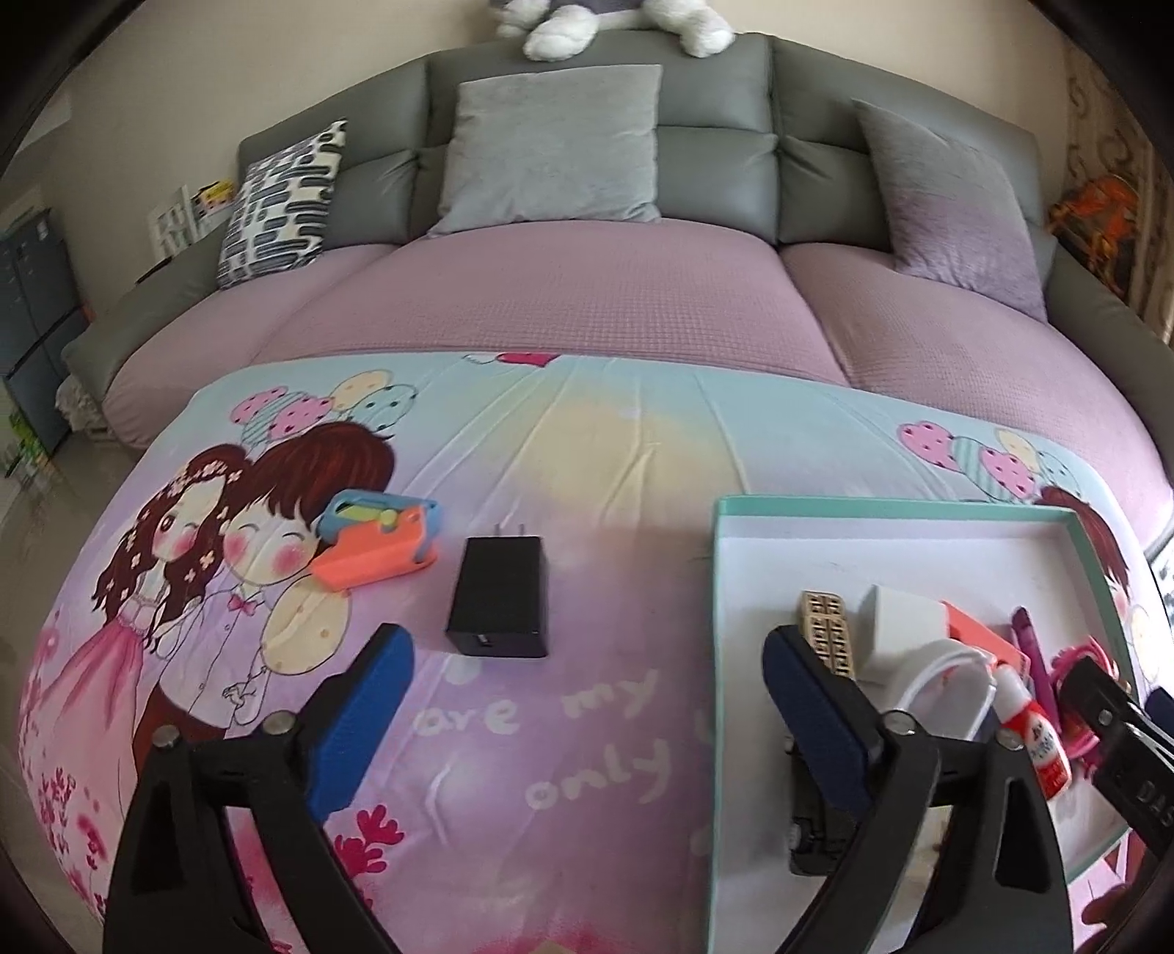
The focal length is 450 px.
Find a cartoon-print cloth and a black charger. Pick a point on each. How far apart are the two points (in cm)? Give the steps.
Cartoon-print cloth: pixel (532, 803), depth ≈ 15.2 cm
Black charger: pixel (499, 597), depth ≈ 18.9 cm
Difference across the image ≈ 8.2 cm
Depth difference = 18.9 - 15.2 = 3.7 cm
Straight-line distance = √(difference across the image² + depth difference²) = √(8.2² + 3.7²) = 9.0 cm
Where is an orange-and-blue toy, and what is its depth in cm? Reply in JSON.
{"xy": [376, 534], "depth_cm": 21.9}
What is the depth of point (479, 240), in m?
0.607
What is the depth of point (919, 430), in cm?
27.5
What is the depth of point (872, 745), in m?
0.062
